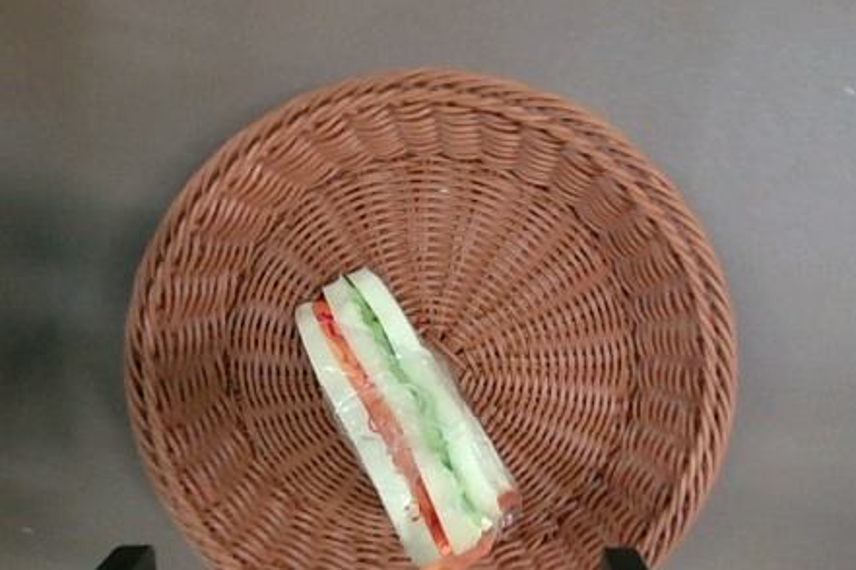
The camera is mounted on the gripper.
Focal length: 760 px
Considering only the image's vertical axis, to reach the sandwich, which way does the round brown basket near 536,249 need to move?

Down

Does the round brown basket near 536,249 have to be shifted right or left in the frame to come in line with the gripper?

Left

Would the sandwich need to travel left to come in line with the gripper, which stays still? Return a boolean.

True

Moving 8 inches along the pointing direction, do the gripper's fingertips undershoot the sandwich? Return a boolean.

False

